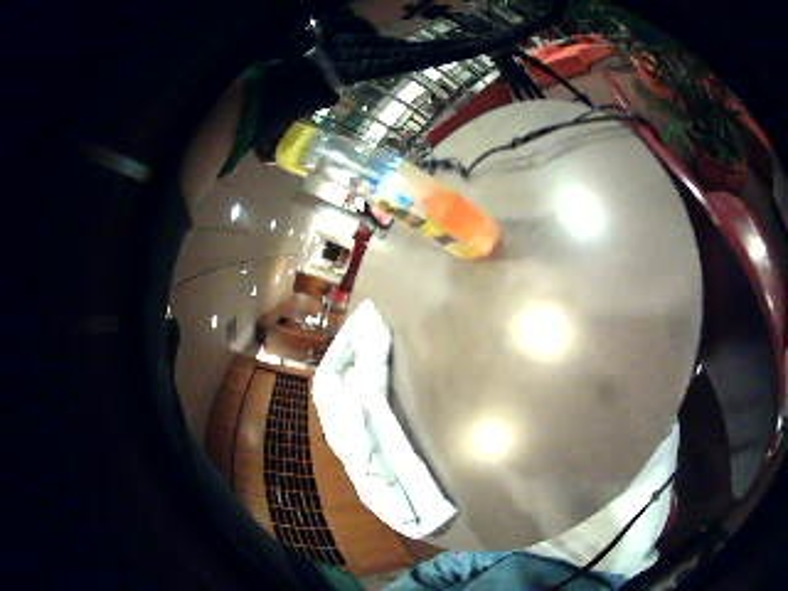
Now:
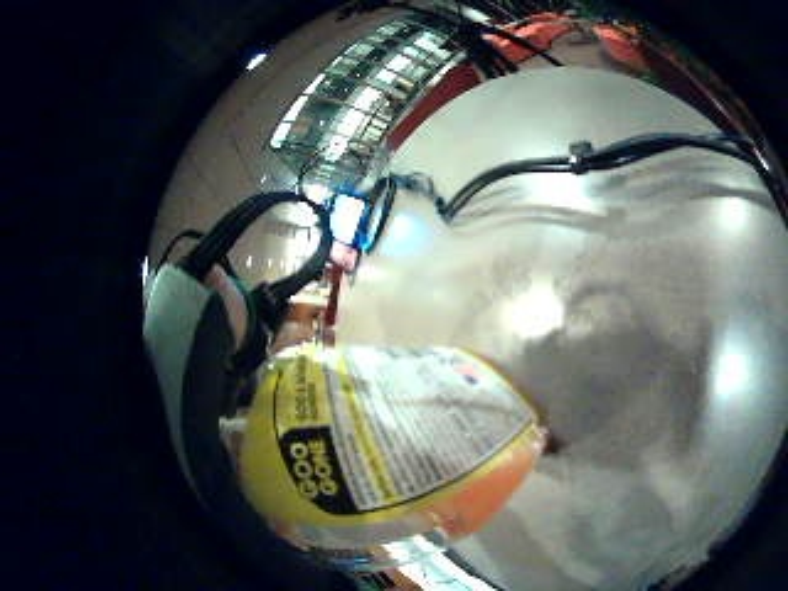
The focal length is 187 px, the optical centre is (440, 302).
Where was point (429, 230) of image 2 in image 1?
[455, 185]
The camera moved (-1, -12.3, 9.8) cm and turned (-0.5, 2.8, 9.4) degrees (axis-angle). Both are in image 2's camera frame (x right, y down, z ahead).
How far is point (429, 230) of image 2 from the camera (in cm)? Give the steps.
Match in image 1: (455, 185)
Lens distortion: too large to triangulate
Depth ≈ 17.3 cm
